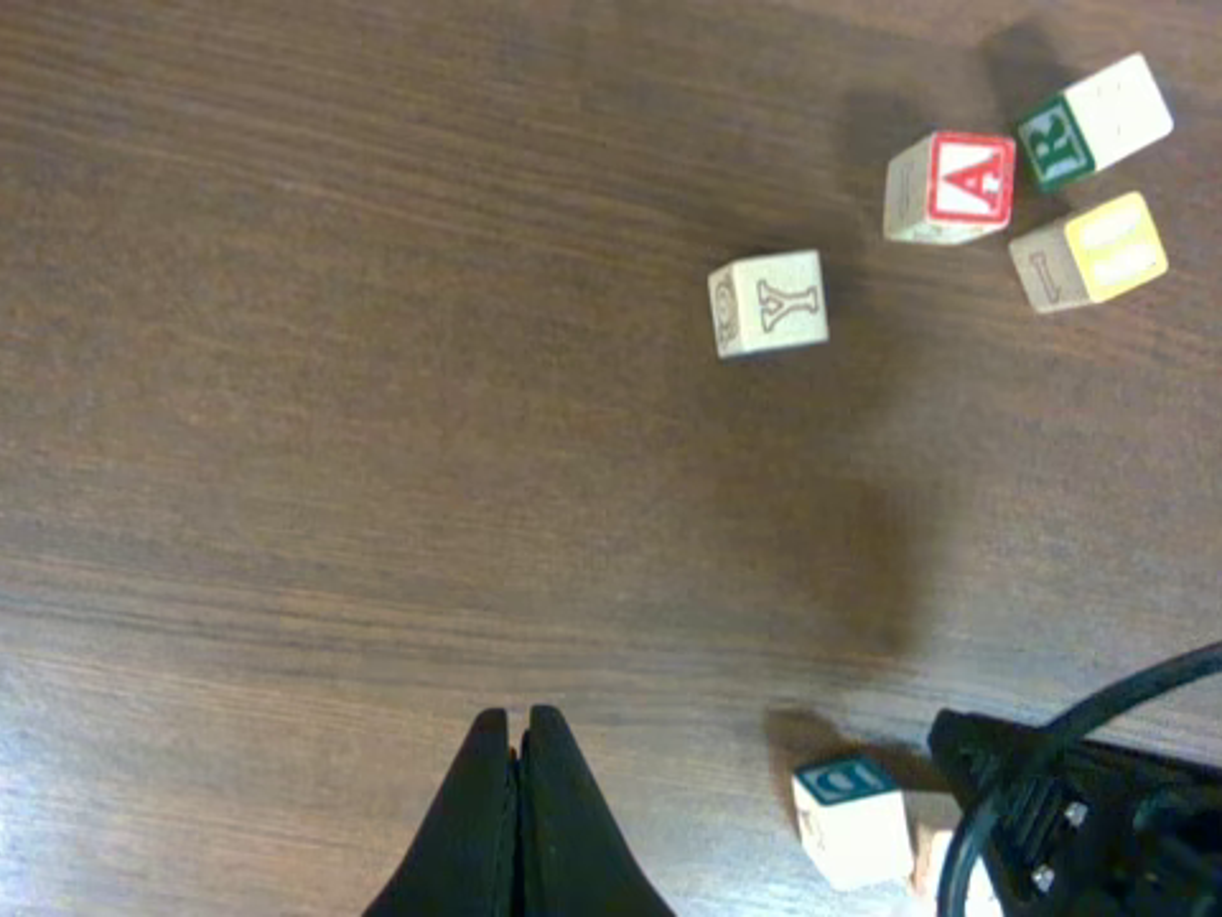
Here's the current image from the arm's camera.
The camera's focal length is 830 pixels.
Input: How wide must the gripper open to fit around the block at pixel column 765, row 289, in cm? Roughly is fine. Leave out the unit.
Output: 4
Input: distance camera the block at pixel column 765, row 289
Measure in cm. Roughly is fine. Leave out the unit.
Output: 28
